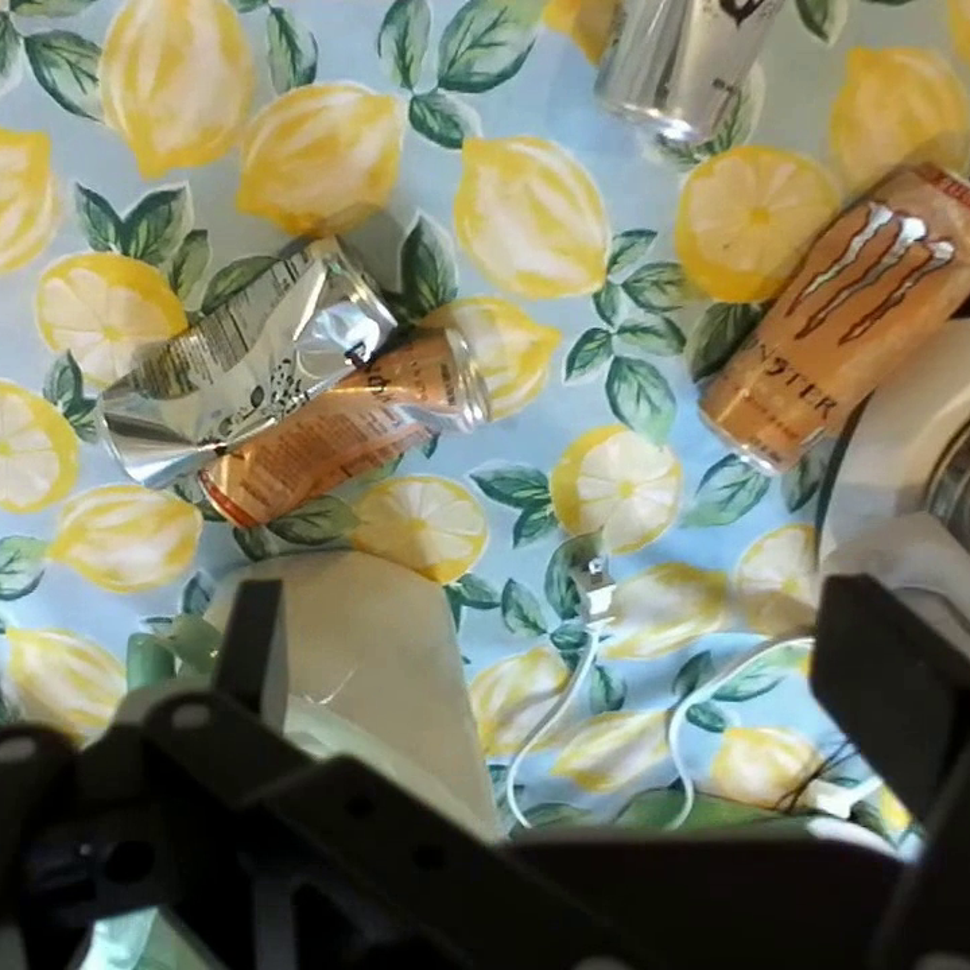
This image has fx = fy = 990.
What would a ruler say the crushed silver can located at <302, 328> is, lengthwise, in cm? ~14.6 centimeters
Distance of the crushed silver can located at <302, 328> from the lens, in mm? ~447 millimeters
